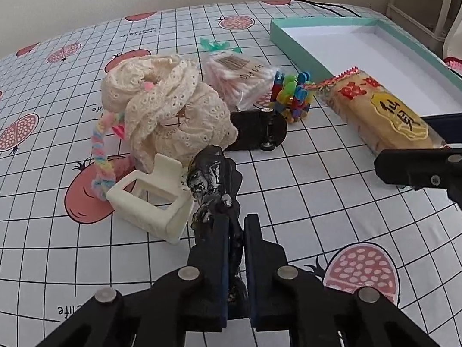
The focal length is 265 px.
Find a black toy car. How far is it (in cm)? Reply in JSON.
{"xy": [260, 129], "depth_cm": 21.3}
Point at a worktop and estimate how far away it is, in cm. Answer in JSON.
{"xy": [320, 202], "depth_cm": 19.0}
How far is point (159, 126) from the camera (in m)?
0.188
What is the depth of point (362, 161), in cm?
21.5
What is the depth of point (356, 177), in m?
0.205
